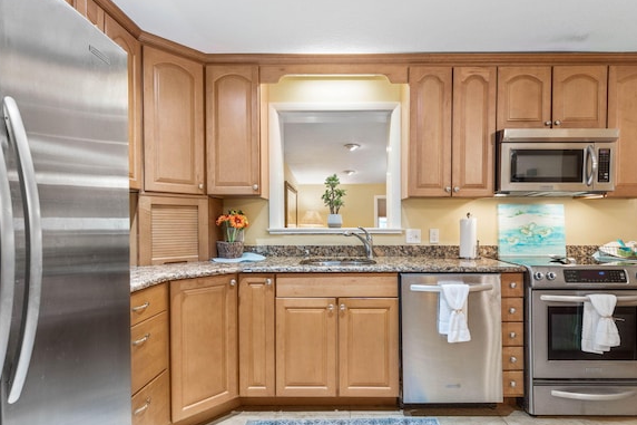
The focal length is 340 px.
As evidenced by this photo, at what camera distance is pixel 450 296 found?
1926 millimetres

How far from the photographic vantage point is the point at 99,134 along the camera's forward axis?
37.1 inches

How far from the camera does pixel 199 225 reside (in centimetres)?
240

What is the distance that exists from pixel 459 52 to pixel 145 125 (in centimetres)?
211

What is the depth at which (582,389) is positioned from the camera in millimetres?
1947

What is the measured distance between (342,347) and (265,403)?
635 mm

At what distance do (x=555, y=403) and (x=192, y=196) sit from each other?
8.58ft

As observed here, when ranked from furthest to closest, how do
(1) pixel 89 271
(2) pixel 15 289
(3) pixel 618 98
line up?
(3) pixel 618 98 → (1) pixel 89 271 → (2) pixel 15 289

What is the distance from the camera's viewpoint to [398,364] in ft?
6.64

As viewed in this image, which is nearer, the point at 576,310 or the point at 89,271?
the point at 89,271

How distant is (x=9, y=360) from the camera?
0.68m

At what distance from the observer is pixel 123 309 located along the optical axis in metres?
1.03

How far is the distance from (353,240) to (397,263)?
1.90 ft

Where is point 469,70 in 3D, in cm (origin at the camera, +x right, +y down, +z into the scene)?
(104, -97, 233)

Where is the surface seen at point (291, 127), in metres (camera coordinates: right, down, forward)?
(-0.22, -0.70, 2.81)

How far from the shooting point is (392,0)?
5.93 feet

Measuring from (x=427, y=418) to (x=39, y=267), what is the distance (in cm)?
210

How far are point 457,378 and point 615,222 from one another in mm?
1838

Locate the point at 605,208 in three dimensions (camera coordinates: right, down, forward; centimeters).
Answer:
(224, -3, 260)

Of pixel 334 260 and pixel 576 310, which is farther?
pixel 334 260

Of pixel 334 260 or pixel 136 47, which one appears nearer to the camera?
pixel 136 47

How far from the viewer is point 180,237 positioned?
90.8 inches

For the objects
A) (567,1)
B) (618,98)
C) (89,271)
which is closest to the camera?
(89,271)
